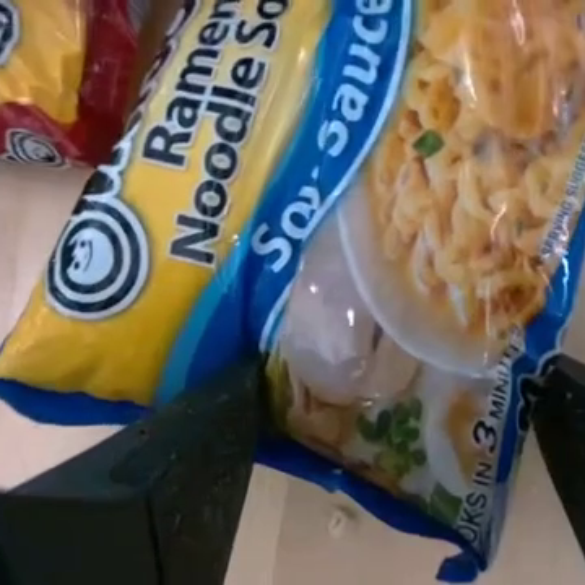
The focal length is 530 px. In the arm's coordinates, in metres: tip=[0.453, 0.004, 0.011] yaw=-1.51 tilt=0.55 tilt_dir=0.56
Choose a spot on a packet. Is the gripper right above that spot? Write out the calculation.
Packet: at (329, 221)
Where the gripper would land: (394, 383)
Error right in the picture ~ -0.006 m
Error up in the picture ~ 0.028 m
Picture right, in the arm's axes = (cos(yaw), sin(yaw)) = (cos(-1.51), sin(-1.51)) = (0.061, -0.998)
Picture up, in the arm's axes = (-sin(yaw), cos(yaw)) = (0.998, 0.061)
Move = error right * picture right + error up * picture up = -0.006 * (0.061, -0.998) + 0.028 * (0.998, 0.061) = (0.028, 0.008) m
New position = tip + move = (0.453, 0.004) + (0.028, 0.008) = (0.481, 0.012) m
Distance to move = sqrt(0.028**2 + 0.008**2) = 0.029 m
Lined up (within 0.02 m)? 0.029 >= 0.02, so no
